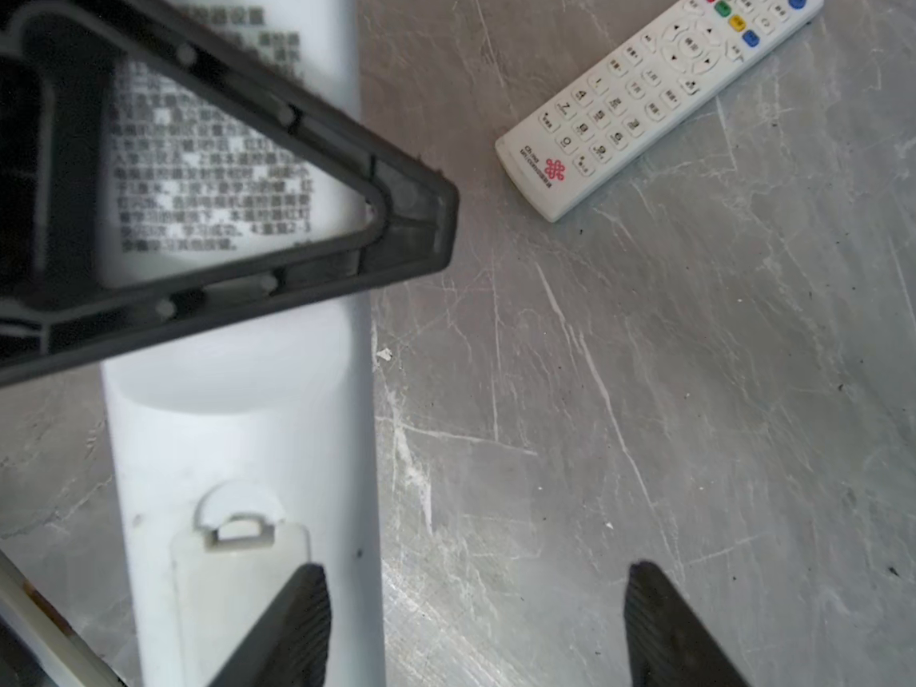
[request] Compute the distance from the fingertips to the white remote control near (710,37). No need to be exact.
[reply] 11 in.
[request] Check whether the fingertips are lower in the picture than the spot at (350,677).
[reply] No.
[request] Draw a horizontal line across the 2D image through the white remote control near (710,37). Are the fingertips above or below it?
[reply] Below.
